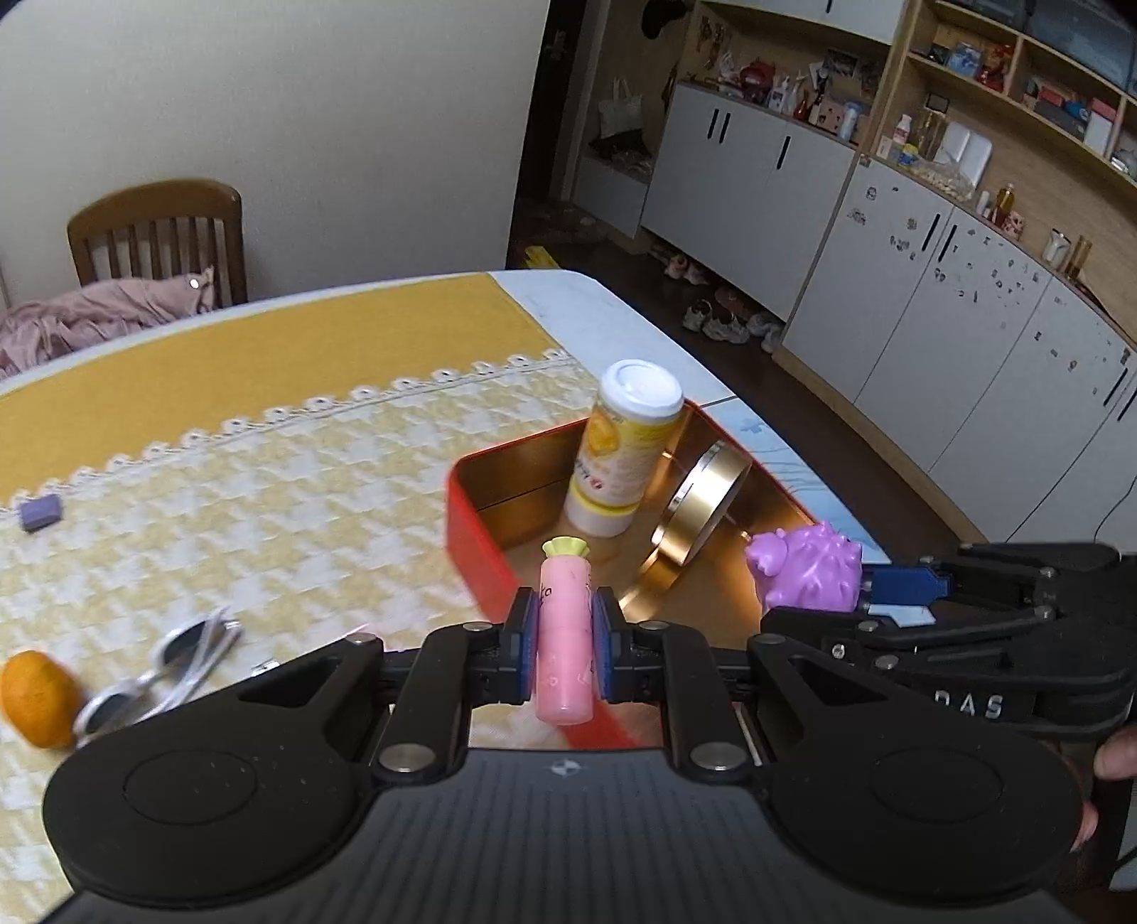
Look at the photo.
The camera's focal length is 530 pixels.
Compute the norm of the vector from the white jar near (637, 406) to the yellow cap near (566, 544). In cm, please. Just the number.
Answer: 11.9
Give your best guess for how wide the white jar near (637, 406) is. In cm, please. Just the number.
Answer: 4.3
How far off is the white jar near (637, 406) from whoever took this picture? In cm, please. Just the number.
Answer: 26.5
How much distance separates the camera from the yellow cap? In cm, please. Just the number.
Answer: 16.6
